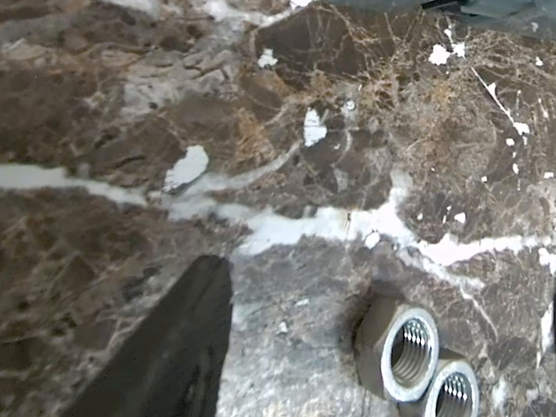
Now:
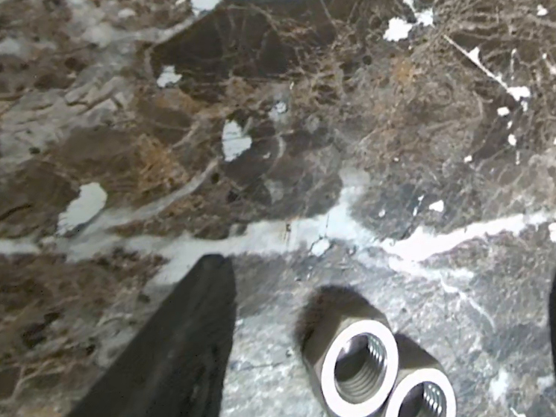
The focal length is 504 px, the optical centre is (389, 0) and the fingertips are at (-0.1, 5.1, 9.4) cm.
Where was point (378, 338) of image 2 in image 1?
[425, 325]
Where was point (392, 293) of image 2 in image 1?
[423, 292]
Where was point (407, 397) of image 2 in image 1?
[442, 387]
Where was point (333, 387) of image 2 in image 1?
[389, 368]
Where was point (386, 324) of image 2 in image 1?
[430, 314]
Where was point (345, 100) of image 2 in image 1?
[398, 109]
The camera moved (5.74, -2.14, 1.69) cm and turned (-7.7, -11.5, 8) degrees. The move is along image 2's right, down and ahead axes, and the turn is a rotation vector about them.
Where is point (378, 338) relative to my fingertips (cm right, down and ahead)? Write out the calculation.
Match in image 1: (425, 325)
Lens distortion: small
Corrected for the turn = (425, 325) rotated by (7.7, 11.5, -8) degrees = (563, 233)
Shift in x = 563 - 378 = 185 px
Pixels from centre = 563 - 389 = 174 px
Depth = (focal length * move right - pixels from centre * move ahead) / shift = (504 * 5.74 - 174 * 1.69) / 185 = (2892.96 - 294.06) / 185 = 2598.9 / 185 = 14.0 cm
Right of the camera: about -0.3 cm
Down from the camera: about 8.7 cm
From the fingertips = (right, down, depth) - fingertips = (-0.3, 8.7, 14.0) - (-0.1, 5.1, 9.4) = (-0.2, 3.6, 4.6) cm
Would closing now pinch that exact spot? no
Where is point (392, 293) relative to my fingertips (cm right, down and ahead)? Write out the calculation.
Match in image 1: (423, 292)
Lens distortion: small
Corrected for the turn = (423, 292) rotated by (7.7, 11.5, -8) degrees = (557, 203)
Shift in x = 557 - 392 = 165 px
Pixels from centre = 557 - 389 = 168 px
Depth = (focal length * move right - pixels from centre * move ahead) / shift = (504 * 5.74 - 168 * 1.69) / 165 = (2892.96 - 283.92) / 165 = 2609.04 / 165 = 15.8 cm
Right of the camera: about 0.1 cm
Down from the camera: about 8.6 cm
From the fingertips = (right, down, depth) - fingertips = (0.1, 8.6, 15.8) - (-0.1, 5.1, 9.4) = (0.2, 3.5, 6.4) cm
Would closing now pinch that exact spot? no
